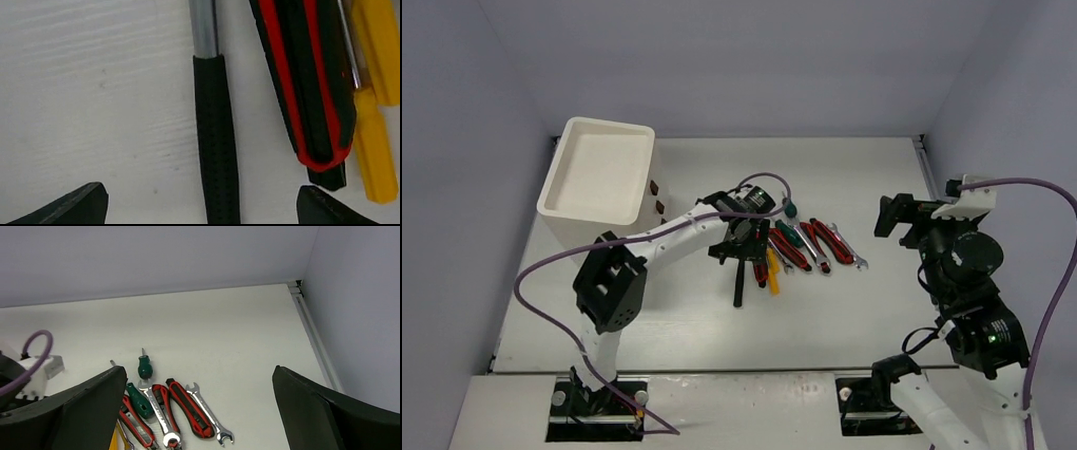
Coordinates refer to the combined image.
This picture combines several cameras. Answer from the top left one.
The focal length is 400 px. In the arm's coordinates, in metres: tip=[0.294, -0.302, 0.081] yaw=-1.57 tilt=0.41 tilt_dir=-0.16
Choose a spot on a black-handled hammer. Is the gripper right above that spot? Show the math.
Black-handled hammer: at (217, 161)
Where the gripper would land: (196, 134)
Offset right in the picture ≈ 0.011 m
Offset up in the picture ≈ -0.016 m
Picture right, in the arm's axes = (cos(yaw), sin(yaw)) = (cos(-1.57), sin(-1.57)) = (0.001, -1.000)
Picture up, in the arm's axes = (-sin(yaw), cos(yaw)) = (1.000, 0.001)
Move = offset right × picture right + offset up × picture up = 0.011 × (0.001, -1.000) + (-0.016) × (1.000, 0.001) = (-0.016, -0.011) m
New position = tip + move = (0.294, -0.302) + (-0.016, -0.011) = (0.278, -0.313) m
Distance to move = √((-0.016)² + (-0.011)²) = 0.019 m
Lined up (within 0.02 m)? 0.019 < 0.02, so yes
